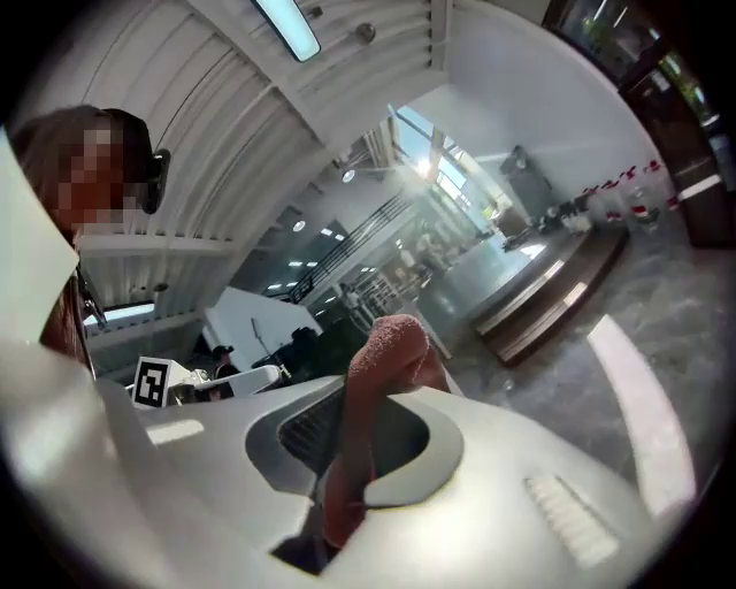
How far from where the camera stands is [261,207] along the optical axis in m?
2.002

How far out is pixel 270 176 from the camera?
1834mm

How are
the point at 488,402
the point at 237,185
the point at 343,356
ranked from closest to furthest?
1. the point at 343,356
2. the point at 488,402
3. the point at 237,185

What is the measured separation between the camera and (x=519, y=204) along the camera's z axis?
220.7 cm

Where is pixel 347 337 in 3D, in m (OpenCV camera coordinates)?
(-0.076, 0.197, 0.728)

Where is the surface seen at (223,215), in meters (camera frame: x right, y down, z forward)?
(-1.888, -1.011, 1.824)

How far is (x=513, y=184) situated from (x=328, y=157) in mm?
2859

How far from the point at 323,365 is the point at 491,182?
4575 mm

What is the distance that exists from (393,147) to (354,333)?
24.043 ft

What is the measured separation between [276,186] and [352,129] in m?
1.195

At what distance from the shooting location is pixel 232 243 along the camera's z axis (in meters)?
2.266

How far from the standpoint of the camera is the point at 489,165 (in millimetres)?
2236

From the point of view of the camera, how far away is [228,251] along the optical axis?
7.108 ft

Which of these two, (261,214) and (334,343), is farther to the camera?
(261,214)

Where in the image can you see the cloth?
(385, 352)

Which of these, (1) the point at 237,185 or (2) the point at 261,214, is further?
(2) the point at 261,214

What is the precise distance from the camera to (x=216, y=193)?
150.9 cm

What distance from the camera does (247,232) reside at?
7.041 feet
